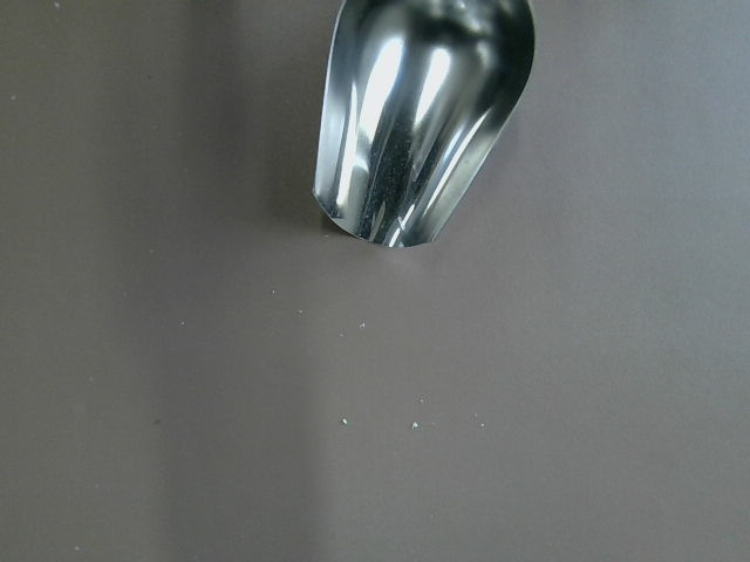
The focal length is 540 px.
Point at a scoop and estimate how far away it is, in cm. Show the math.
Location: (425, 82)
Edge pixels: (324, 107), (501, 128)
Size in pixels = √((501 − 324)² + (128 − 107)²) = 178 px
True size ≈ 9.0 cm
Depth = focal length × true size ÷ size in pixels = 540 × 9.0 ÷ 178 = 27.3 cm
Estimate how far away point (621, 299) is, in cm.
30.4
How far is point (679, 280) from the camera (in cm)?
30.4
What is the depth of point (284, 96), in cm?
30.2
